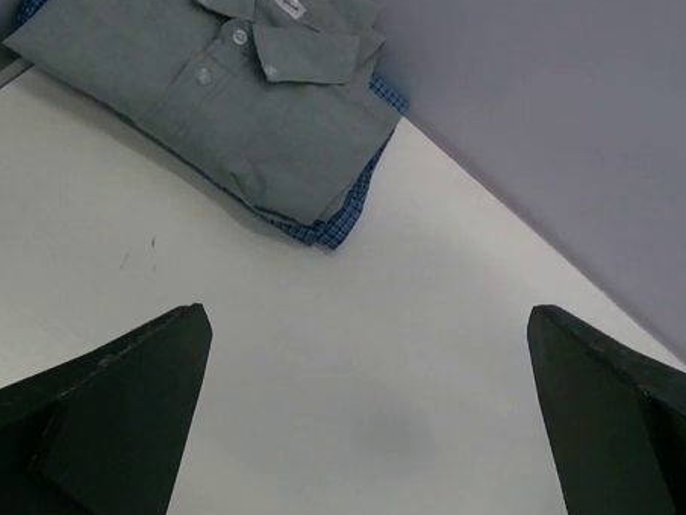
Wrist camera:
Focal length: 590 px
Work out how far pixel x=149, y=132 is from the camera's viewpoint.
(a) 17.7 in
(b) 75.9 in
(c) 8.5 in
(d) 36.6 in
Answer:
a
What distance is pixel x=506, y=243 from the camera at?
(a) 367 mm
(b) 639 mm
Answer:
b
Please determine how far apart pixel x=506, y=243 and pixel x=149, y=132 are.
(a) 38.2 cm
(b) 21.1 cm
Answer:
a
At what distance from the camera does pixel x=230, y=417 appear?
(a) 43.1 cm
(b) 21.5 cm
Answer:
a
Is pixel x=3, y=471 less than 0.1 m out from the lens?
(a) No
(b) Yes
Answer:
b
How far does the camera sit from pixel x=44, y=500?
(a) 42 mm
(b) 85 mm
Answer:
b
